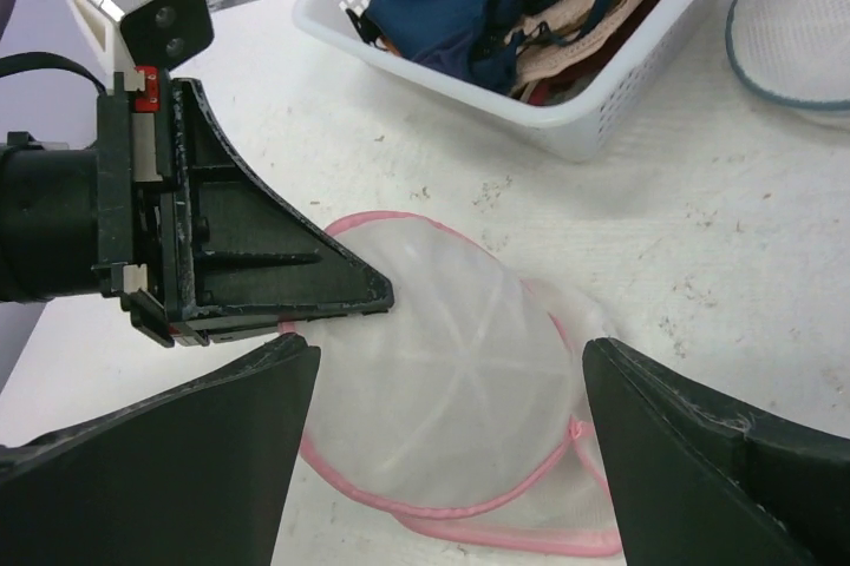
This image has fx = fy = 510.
### State the distance between the gripper fingertips and the laundry bag near (449, 439). No need to be exact.
4 inches.

